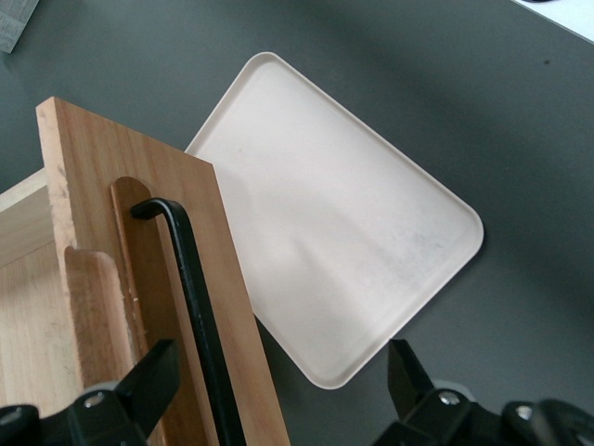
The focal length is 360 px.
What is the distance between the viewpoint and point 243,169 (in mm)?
494

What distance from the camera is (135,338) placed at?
15.6cm

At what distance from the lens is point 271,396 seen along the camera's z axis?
0.224 m

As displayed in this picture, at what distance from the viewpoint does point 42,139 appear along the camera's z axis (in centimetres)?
18.0

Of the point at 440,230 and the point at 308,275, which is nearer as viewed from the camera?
the point at 440,230

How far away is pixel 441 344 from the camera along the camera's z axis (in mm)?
379

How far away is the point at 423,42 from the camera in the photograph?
40.4 cm

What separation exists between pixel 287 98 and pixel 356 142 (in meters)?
0.116

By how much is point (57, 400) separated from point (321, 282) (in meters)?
0.277

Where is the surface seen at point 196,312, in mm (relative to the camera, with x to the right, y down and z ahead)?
(-49, 42, 166)

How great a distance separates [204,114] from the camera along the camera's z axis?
1.727ft

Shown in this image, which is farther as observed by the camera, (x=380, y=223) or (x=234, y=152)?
(x=234, y=152)

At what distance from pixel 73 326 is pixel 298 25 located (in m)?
0.453

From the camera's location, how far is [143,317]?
0.164 metres

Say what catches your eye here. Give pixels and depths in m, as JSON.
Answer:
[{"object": "handle bar", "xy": [195, 297], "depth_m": 0.169}]

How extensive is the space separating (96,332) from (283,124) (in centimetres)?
37.2

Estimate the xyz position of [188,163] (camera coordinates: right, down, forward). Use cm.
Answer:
(-8.1, -4.2, 25.6)

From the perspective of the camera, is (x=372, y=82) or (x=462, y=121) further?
(x=372, y=82)
